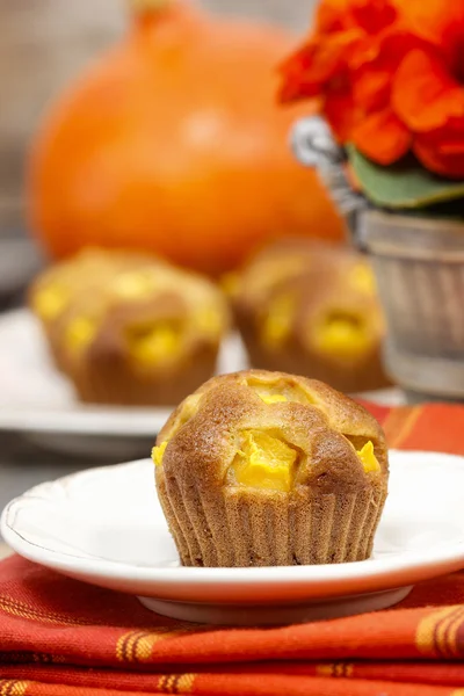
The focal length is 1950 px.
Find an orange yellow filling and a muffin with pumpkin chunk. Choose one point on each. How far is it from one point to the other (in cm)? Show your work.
Orange yellow filling: pixel (263, 462), depth ≈ 59.1 cm
Muffin with pumpkin chunk: pixel (272, 472), depth ≈ 59.1 cm
Difference across the image ≈ 0.4 cm
Depth difference = 59.1 - 59.1 = 0.0 cm
Distance = √(difference across the image² + depth difference²) = √(0.4² + 0.0²) = 0.4 cm
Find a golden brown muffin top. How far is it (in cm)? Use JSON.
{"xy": [272, 437], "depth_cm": 59.2}
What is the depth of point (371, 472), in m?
0.60
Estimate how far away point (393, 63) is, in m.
0.78
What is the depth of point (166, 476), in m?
0.60
